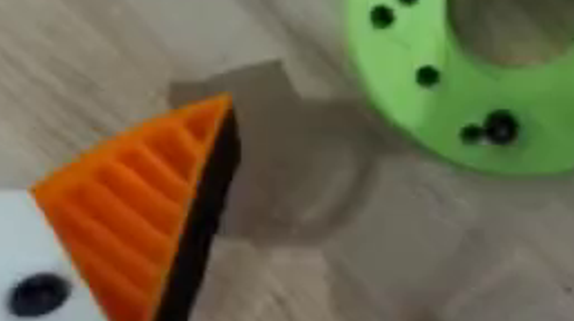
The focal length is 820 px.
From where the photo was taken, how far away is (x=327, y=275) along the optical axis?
0.25 metres

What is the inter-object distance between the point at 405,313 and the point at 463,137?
0.218 ft

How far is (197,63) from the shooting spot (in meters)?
0.23

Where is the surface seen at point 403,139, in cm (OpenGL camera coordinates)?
(3.3, 0.6, -22.9)

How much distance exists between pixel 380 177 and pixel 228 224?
48mm

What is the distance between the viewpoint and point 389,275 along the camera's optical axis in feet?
0.80

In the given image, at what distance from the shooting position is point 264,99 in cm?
23.4

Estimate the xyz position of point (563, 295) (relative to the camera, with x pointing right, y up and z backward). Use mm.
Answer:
(81, -40, -234)

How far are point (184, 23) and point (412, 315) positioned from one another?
0.11m

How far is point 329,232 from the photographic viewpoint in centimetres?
24.4

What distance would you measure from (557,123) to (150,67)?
0.376 feet

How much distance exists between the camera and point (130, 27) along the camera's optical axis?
0.24m

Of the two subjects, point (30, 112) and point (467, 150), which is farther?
point (30, 112)

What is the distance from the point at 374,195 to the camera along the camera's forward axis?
23.6 cm

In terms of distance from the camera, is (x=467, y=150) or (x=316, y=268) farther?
(x=316, y=268)

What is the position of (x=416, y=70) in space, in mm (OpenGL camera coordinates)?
(32, 23, -202)

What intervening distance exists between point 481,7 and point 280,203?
0.271 feet

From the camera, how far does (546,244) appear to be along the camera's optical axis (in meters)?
0.23

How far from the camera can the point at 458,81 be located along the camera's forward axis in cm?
20.0

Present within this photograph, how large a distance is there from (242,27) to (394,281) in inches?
3.42
